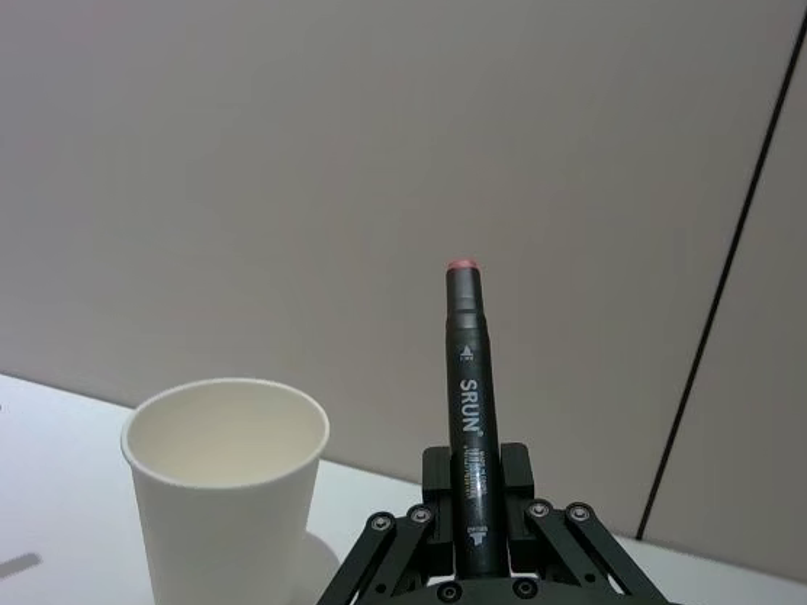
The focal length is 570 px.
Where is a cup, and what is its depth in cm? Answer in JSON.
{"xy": [221, 453], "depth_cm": 30.3}
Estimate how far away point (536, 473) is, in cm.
41.3
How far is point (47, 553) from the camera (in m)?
0.312
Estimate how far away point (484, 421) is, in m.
0.159
